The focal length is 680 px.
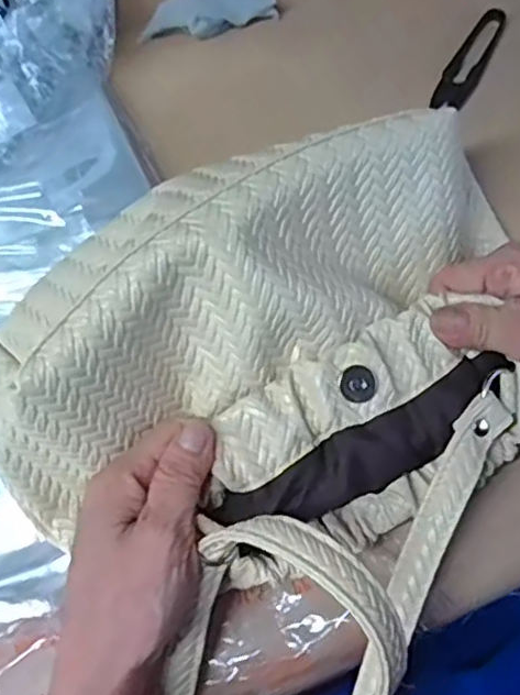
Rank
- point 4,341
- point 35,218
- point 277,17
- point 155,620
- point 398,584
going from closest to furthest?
point 155,620
point 398,584
point 4,341
point 35,218
point 277,17

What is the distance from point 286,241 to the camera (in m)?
0.315

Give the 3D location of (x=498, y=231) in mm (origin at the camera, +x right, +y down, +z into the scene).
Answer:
(143, -69, 400)

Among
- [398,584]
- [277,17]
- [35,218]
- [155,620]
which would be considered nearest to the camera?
[155,620]

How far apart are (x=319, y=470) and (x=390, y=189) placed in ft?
0.475

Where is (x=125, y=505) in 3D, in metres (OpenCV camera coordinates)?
(-0.057, 0.068, 0.294)

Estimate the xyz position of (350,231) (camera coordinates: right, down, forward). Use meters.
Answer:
(0.046, -0.059, 0.341)

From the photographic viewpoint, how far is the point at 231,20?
0.489 metres

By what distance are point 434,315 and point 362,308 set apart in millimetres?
35

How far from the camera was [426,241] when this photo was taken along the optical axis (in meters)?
0.357

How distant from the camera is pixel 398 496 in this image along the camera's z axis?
0.325 metres

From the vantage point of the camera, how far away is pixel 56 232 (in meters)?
0.414

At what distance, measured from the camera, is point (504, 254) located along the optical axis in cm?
32.5

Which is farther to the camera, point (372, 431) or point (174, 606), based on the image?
point (372, 431)

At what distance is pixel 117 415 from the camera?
31.5cm

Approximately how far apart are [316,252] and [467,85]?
215 mm

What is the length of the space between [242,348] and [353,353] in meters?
0.053

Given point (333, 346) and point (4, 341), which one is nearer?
point (333, 346)

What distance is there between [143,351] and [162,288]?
0.033 metres

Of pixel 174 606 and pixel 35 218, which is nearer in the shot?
pixel 174 606

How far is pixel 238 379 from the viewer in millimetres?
322

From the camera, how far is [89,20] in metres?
0.444

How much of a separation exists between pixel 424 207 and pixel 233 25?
241 millimetres
